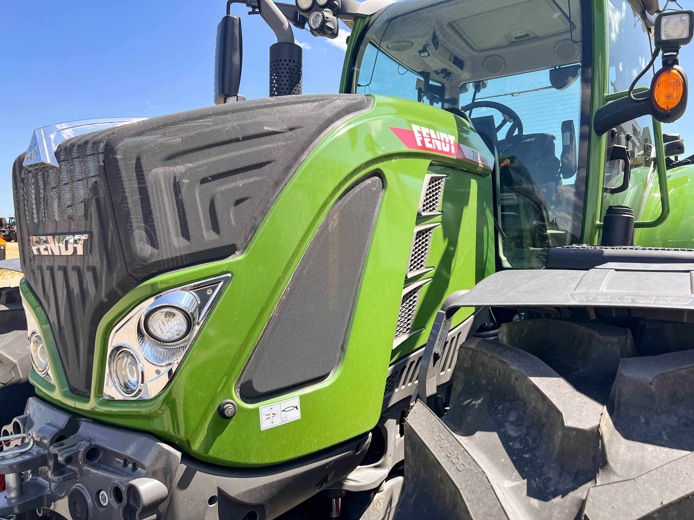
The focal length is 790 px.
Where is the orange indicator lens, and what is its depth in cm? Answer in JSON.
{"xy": [668, 89], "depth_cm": 251.0}
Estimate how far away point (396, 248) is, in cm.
238.5
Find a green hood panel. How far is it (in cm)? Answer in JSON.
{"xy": [274, 272], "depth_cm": 209.6}
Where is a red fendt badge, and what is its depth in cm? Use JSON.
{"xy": [440, 144], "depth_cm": 255.0}
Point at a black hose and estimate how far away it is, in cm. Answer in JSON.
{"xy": [640, 77], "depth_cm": 252.2}
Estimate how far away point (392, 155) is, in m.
2.36
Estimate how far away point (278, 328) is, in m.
2.12
